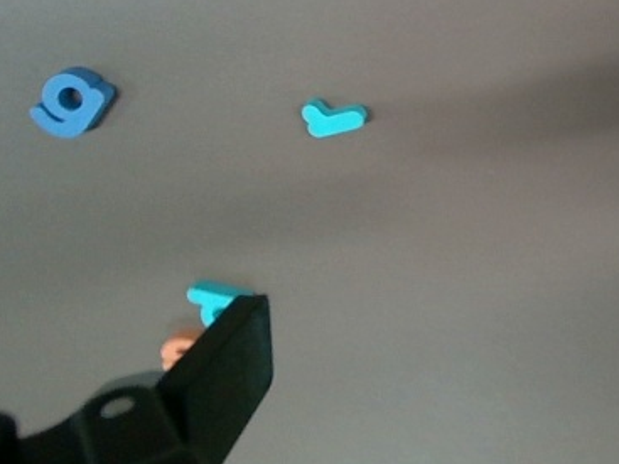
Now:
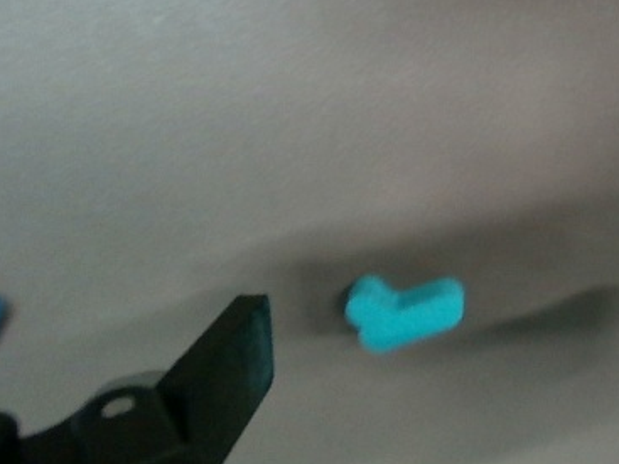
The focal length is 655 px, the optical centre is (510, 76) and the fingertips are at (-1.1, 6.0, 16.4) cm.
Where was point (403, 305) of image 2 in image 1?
[332, 114]
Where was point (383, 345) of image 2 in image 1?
[321, 133]
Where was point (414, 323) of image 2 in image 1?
[338, 124]
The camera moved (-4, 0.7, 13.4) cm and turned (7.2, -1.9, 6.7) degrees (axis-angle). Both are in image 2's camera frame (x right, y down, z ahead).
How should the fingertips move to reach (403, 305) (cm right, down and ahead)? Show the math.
Same point in image 1: (332, 114)
Lens distortion: small
Corrected for the turn = (332, 114) rotated by (-7.2, 1.9, -6.7) degrees = (363, 216)
Disparity in y = 216 − 305 = -89 px
Pixels from centre = 216 − 76 = 140 px
Depth = (focal length × move down − pixels from centre × move ahead) ÷ disparity = (655 × 0.7 − 140 × 13.4) ÷ (-89) = (458.5 − 1876) ÷ (-89) = -1417.5 ÷ (-89) = 15.9 cm
Right of the camera = (x − centre x) × depth ÷ focal length = (403 − 510) × 15.9 ÷ 655 = -2.6 cm
Down from the camera = (y − centre y) × depth ÷ focal length = (305 − 76) × 15.9 ÷ 655 = 5.6 cm
Offset = (right, down, depth) − fingertips = (-2.6, 5.6, 15.9) − (-1.1, 6.0, 16.4) = (-1.5, -0.4, -0.5) cm
Is that point where the fingertips would close? yes
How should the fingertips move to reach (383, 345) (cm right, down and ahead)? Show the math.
Same point in image 1: (321, 133)
Lens distortion: small
Corrected for the turn = (321, 133) rotated by (-7.2, 1.9, -6.7) degrees = (353, 237)
Disparity in y = 237 − 345 = -108 px
Pixels from centre = 237 − 76 = 161 px
Depth = (focal length × move down − pixels from centre × move ahead) ÷ disparity = (655 × 0.7 − 161 × 13.4) ÷ (-108) = (458.5 − 2157.4) ÷ (-108) = -1698.9 ÷ (-108) = 15.7 cm
Right of the camera = (x − centre x) × depth ÷ focal length = (383 − 510) × 15.7 ÷ 655 = -3.0 cm
Down from the camera = (y − centre y) × depth ÷ focal length = (345 − 76) × 15.7 ÷ 655 = 6.4 cm
Offset = (right, down, depth) − fingertips = (-3.0, 6.4, 15.7) − (-1.1, 6.0, 16.4) = (-1.9, 0.4, -0.7) cm
Is that point where the fingertips would close? yes
